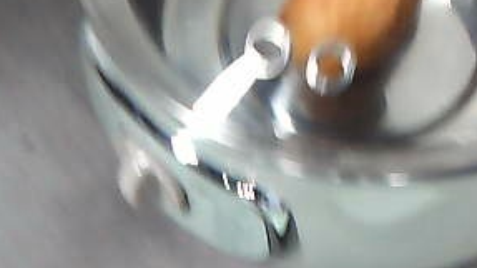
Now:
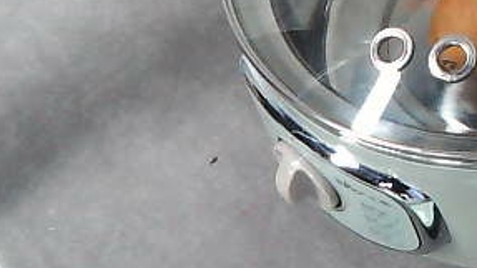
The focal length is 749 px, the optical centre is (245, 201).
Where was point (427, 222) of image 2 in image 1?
[280, 230]
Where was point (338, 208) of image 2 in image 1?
[184, 211]
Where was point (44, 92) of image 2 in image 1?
out of view
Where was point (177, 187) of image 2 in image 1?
out of view
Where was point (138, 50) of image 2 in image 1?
out of view
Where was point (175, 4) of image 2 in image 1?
out of view
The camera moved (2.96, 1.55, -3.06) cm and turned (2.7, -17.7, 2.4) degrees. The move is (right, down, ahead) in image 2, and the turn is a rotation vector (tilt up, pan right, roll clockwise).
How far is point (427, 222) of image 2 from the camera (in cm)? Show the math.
Match in image 1: (280, 230)
Lens distortion: small
Corrected for the turn = (280, 230) rotated by (-2.7, 17.7, -2.4) degrees = (526, 262)
Parallax in x = 526 - 427 = 99 px
Pixels from centre = 526 - 245 = 281 px
Depth = (focal length * move right - pixels from centre * move ahead) / parallax = (749 * 2.96 - 281 * (-3.06)) / 99 = (2217.04 - (-859.86)) / 99 = 3076.9 / 99 = 31.1 cm
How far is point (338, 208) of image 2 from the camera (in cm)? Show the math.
Match in image 1: (184, 211)
Lens distortion: small
Corrected for the turn = (184, 211) rotated by (-2.7, 17.7, -2.4) degrees = (420, 245)
Parallax in x = 420 - 338 = 82 px
Pixels from centre = 420 - 245 = 175 px
Depth = (focal length * move right - pixels from centre * move ahead) / parallax = (749 * 2.96 - 175 * (-3.06)) / 82 = (2217.04 - (-535.5)) / 82 = 2752.54 / 82 = 33.6 cm
